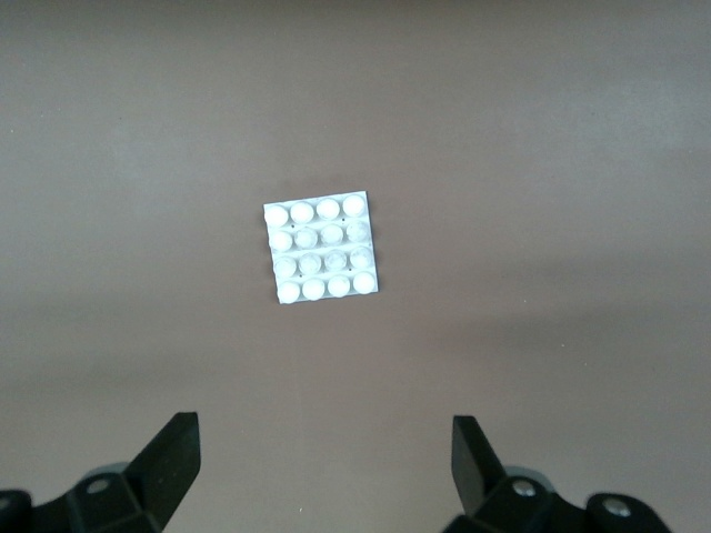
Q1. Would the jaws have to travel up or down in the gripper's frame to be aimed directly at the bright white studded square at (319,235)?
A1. up

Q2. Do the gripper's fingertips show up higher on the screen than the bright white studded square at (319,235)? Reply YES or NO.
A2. NO.

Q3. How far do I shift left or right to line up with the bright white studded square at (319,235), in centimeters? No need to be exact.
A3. left: 3

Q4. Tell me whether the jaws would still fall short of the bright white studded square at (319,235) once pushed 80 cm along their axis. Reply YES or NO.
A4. NO.

